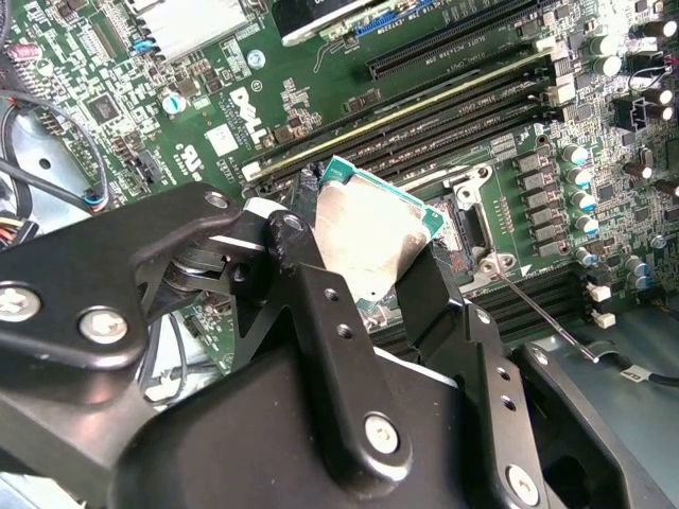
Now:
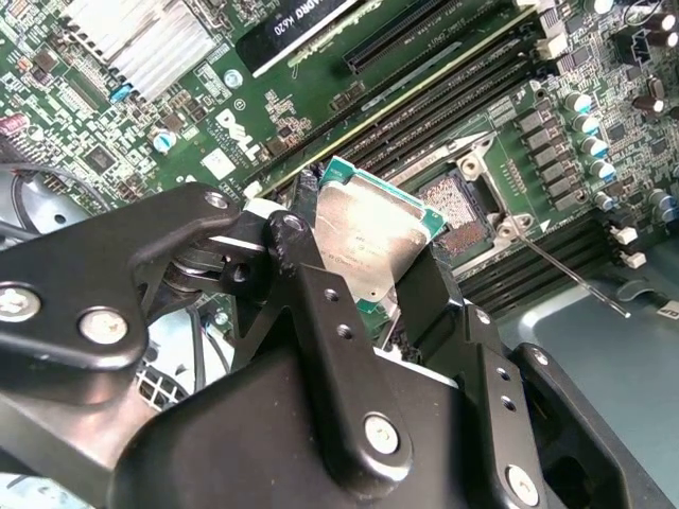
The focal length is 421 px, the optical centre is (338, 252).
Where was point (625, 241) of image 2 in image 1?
[599, 298]
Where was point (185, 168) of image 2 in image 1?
[187, 136]
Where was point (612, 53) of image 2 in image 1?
[612, 116]
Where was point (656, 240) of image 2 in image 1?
[626, 307]
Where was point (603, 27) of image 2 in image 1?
[607, 90]
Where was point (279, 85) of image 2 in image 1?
[299, 75]
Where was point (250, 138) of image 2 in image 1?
[259, 121]
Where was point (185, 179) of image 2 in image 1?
[184, 149]
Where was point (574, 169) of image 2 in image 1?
[561, 219]
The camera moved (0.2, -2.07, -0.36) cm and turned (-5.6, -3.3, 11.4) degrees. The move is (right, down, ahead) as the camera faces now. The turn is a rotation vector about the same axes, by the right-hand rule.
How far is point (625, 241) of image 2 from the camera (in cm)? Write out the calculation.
In image 1: (599, 298)
Lens distortion: small
Corrected for the turn = (599, 298) rotated by (5.6, 3.3, -11.4) degrees = (634, 201)
Disparity in y = 201 - 241 = -40 px
Pixels from centre = 201 - 252 = -51 px
Depth = (focal length * move down - pixels from centre * move ahead) / disparity = (421 * (-2.07) - (-51) * (-0.36)) / (-40) = (-871.47 - 18.36) / (-40) = -889.83 / (-40) = 22.2 cm
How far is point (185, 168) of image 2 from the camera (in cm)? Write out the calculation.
In image 1: (187, 136)
Lens distortion: small
Corrected for the turn = (187, 136) rotated by (5.6, 3.3, -11.4) degrees = (186, 124)
Disparity in y = 124 - 168 = -44 px
Pixels from centre = 124 - 252 = -128 px
Depth = (focal length * move down - pixels from centre * move ahead) / disparity = (421 * (-2.07) - (-128) * (-0.36)) / (-44) = (-871.47 - 46.08) / (-44) = -917.55 / (-44) = 20.9 cm
